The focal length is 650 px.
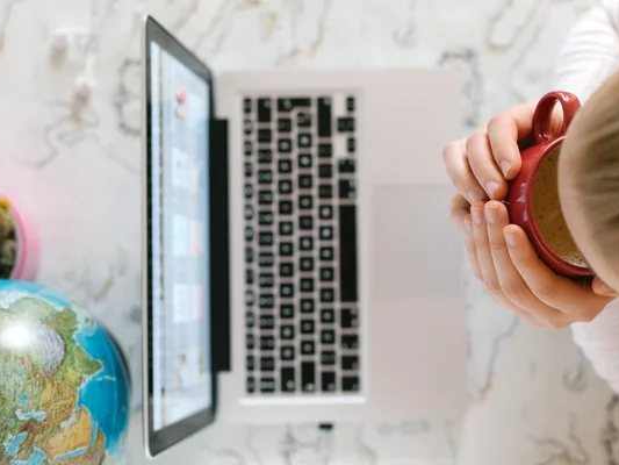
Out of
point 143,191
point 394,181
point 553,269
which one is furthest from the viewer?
point 394,181

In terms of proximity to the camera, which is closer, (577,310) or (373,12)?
(577,310)

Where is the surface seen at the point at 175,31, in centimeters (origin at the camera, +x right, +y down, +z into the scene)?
(-19, -28, 92)

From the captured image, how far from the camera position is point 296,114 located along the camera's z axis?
2.76ft

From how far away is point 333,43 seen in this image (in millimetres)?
916

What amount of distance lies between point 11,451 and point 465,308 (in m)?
0.55

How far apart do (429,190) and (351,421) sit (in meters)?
0.32

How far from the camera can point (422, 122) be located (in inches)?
33.2

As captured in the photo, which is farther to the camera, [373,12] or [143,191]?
[373,12]

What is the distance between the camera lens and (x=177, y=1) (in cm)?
92

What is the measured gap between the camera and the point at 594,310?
53cm

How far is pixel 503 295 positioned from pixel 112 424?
431mm

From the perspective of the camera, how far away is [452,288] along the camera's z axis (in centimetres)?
85

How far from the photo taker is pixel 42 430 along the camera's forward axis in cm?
60

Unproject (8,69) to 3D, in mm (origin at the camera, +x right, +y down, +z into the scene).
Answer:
(-429, -233, 928)

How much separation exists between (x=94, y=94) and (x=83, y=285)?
0.27m

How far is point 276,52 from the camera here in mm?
921

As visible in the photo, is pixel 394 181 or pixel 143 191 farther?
pixel 394 181

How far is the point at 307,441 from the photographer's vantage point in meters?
0.91

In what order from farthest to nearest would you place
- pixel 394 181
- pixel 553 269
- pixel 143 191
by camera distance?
pixel 394 181, pixel 143 191, pixel 553 269

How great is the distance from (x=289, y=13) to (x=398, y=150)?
0.85 feet

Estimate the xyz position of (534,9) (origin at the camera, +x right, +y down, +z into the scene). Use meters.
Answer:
(0.31, -0.31, 0.91)

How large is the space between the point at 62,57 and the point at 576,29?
682mm
